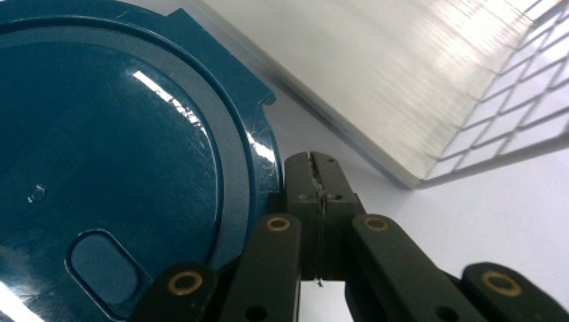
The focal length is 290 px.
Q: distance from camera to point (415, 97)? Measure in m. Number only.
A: 0.173
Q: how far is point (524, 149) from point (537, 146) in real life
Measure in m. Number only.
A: 0.005
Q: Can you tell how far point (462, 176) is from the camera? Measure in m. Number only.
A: 0.132
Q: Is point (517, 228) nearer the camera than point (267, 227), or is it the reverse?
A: point (267, 227)
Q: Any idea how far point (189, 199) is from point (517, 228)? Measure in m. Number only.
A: 0.193
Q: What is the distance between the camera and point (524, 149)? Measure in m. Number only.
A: 0.101
